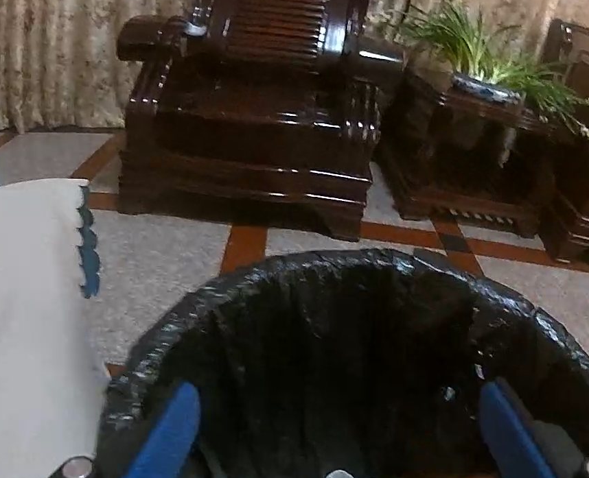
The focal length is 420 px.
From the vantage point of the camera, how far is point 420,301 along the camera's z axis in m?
0.33

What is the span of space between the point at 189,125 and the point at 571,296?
4.653 ft

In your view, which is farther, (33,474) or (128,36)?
(128,36)

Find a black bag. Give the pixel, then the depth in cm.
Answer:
(351, 287), 32.6 cm

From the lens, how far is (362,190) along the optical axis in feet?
4.19

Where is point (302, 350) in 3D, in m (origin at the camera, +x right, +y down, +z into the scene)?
(0.006, 0.088, 0.326)

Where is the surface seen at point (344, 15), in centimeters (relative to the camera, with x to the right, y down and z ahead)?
(18.1, -93.1, 156.8)

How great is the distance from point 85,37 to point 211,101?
3.643 ft

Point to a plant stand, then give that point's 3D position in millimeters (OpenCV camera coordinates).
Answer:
(475, 129), at (909, -578, 1977)

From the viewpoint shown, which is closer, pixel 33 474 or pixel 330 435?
pixel 33 474

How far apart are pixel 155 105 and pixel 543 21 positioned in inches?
71.64

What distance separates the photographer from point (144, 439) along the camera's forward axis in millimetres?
83

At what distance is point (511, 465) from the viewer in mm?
81

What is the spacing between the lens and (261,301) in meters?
0.29

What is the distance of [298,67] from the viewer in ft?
5.36

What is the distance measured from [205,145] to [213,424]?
3.491 feet

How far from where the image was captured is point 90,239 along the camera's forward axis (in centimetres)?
55.2

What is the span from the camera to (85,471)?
69 mm

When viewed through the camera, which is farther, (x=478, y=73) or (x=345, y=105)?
(x=478, y=73)
